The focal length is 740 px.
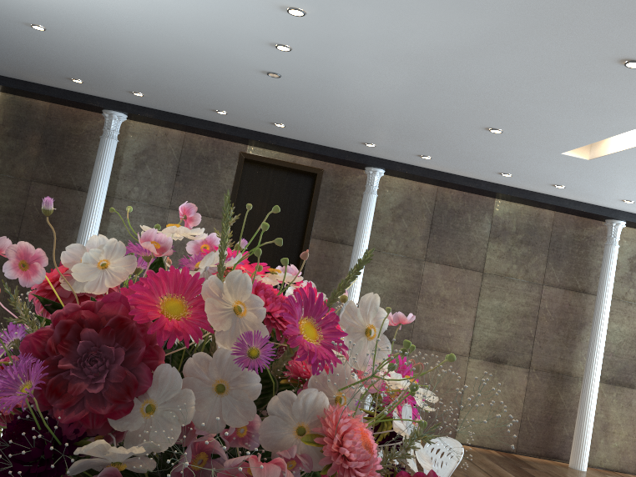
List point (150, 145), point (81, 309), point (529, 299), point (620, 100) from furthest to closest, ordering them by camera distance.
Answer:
point (529, 299)
point (150, 145)
point (620, 100)
point (81, 309)

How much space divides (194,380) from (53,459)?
0.12 meters

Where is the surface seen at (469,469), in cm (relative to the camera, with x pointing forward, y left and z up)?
(729, -147, -225)

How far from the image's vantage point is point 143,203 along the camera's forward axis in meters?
8.22

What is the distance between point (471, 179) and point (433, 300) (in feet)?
4.84

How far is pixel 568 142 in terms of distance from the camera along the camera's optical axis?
607 cm

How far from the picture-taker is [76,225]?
810 cm

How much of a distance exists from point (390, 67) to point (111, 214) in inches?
169

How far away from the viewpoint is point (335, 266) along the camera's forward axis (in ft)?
28.0

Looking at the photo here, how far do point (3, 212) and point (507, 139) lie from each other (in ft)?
17.5

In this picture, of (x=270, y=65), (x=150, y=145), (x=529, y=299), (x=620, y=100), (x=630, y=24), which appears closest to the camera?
(x=630, y=24)

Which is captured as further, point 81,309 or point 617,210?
point 617,210

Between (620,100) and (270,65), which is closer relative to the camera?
(620,100)

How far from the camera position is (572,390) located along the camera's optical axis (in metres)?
8.89

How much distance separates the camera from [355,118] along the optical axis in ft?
21.8

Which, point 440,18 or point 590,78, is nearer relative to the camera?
point 440,18

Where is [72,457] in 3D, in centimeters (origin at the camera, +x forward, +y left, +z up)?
(59, 20, -18)

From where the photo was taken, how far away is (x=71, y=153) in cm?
813

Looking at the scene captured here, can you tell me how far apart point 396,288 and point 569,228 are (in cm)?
226

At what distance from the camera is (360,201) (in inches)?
339

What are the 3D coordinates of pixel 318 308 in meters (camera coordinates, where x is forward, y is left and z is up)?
(0.64, 0.00, -0.06)

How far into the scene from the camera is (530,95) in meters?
5.06

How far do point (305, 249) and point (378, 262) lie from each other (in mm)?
870
